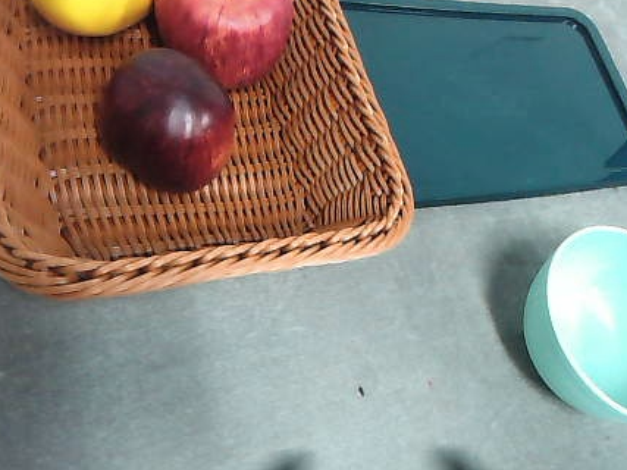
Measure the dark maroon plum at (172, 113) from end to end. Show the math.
Actual size ≈ 5.9 cm
Edges: (128, 169), (206, 72)
Apparent size = sqrt((206 - 128)^2 + (169 - 72)^2) = 124 px
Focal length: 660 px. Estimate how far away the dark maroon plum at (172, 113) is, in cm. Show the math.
Distance from the camera = focal length * actual size / apparent size = 660 * 5.9 / 124 = 31.4 cm
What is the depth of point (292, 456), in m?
0.330
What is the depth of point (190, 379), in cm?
32.4
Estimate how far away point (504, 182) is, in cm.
45.7
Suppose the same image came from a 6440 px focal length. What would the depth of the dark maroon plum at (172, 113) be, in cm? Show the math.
Distance from the camera = focal length * actual size / apparent size = 6440 * 5.9 / 124 = 306.4 cm
